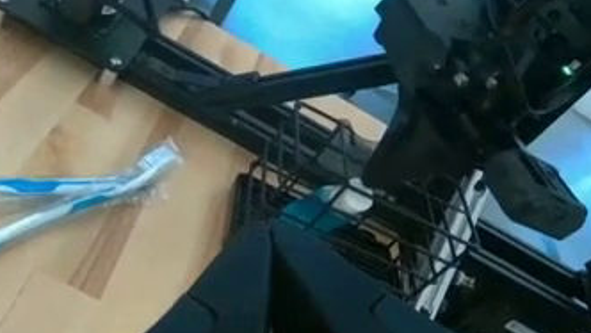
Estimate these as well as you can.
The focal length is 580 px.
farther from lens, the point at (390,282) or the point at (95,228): The point at (390,282)
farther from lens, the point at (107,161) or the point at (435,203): The point at (435,203)
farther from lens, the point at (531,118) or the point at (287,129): The point at (287,129)
